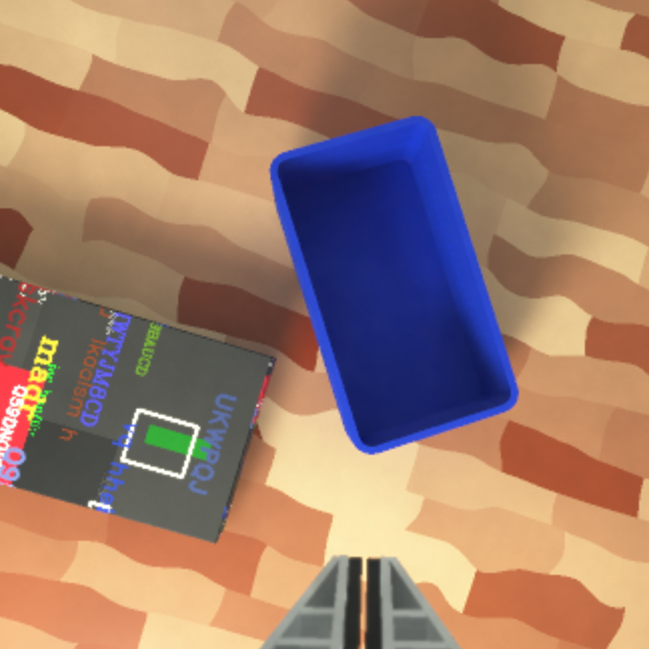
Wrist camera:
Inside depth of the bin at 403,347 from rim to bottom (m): 0.059 metres
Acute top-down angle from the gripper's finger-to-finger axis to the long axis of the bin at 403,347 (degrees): 71°
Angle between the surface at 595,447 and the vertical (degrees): 90°
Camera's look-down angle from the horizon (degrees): 86°
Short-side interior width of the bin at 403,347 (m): 0.075 metres
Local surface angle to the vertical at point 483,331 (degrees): 1°
